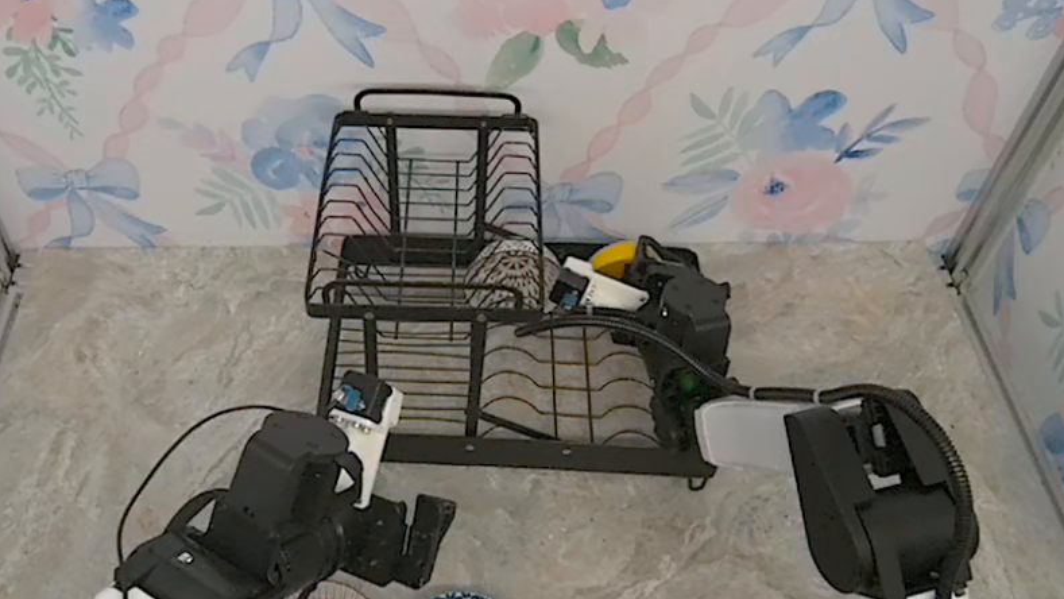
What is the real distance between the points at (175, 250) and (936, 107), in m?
0.890
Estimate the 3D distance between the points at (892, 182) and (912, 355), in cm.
20.8
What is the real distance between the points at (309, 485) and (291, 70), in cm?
59.7
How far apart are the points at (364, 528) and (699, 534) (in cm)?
42.2
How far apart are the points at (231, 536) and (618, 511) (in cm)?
50.0
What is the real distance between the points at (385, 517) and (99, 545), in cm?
39.6
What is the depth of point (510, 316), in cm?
85.5
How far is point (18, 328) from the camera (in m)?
1.173
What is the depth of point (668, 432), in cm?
91.0
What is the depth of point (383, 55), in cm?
105.7
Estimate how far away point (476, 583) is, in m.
0.966
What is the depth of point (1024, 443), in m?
1.115
